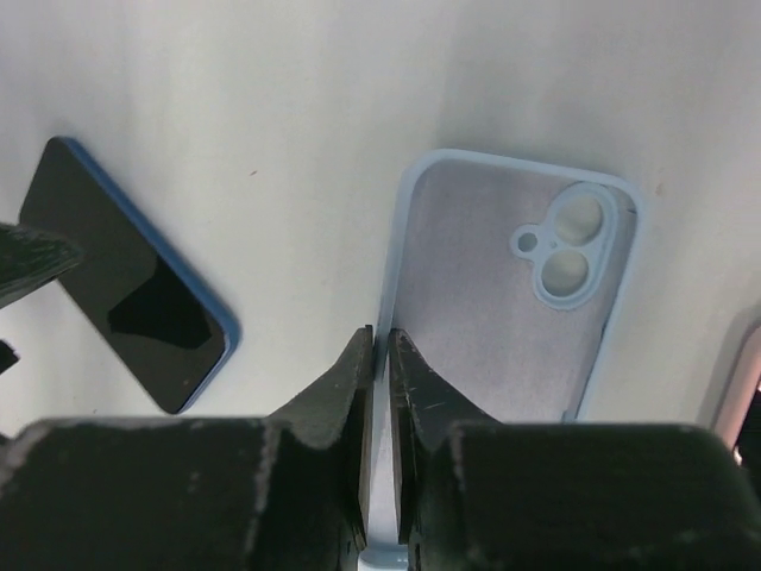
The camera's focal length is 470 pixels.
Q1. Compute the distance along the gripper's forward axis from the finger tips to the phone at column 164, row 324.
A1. 5.2 centimeters

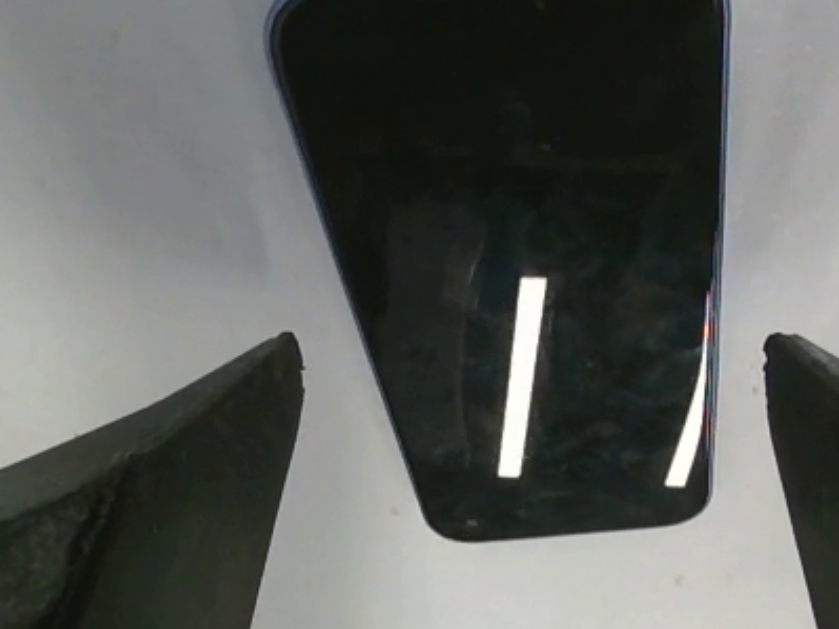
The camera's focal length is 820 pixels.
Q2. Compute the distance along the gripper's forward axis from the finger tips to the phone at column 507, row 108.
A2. 2.3 centimeters

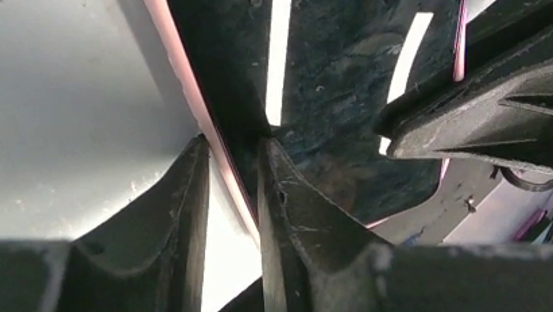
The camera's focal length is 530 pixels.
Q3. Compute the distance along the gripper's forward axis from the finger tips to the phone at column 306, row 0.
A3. 0.9 centimeters

